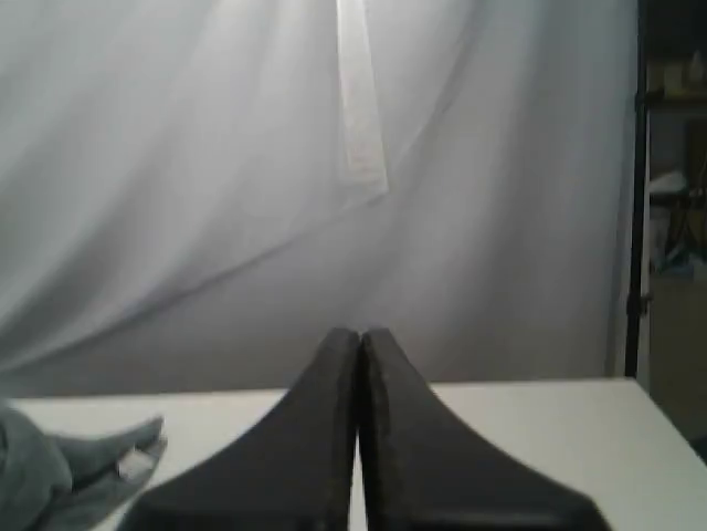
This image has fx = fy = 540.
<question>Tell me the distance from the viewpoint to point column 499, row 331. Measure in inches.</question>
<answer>Approximately 47 in.</answer>
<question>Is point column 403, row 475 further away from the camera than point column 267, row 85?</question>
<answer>No.</answer>
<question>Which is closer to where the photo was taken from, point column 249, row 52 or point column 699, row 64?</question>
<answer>Point column 249, row 52.</answer>
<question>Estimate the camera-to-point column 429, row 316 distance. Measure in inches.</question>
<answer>Approximately 47 in.</answer>
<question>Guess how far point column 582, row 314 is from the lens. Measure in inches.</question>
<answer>Approximately 46 in.</answer>
